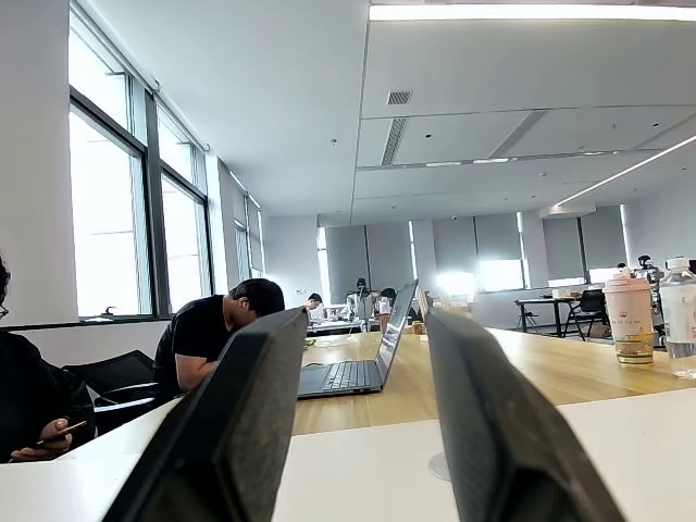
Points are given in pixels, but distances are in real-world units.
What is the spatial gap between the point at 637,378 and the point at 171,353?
1193 millimetres

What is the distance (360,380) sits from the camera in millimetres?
617

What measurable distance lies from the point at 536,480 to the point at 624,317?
2.278 feet

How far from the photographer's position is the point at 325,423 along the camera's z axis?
43.4 centimetres

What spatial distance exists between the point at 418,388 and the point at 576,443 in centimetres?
54.4

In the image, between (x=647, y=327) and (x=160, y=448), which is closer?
(x=160, y=448)

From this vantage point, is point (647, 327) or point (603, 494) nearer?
point (603, 494)

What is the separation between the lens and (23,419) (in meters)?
0.832

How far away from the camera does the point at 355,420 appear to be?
0.431m

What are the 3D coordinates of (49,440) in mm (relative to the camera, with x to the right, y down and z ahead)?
(-765, 390, 812)

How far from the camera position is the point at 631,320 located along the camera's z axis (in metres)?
0.575

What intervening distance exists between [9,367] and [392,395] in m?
1.031

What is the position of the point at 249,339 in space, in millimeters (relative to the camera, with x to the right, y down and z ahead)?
(-23, 12, 71)

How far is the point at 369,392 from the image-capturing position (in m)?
0.566

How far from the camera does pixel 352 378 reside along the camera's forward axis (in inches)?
24.87

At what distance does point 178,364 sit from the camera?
105.9cm
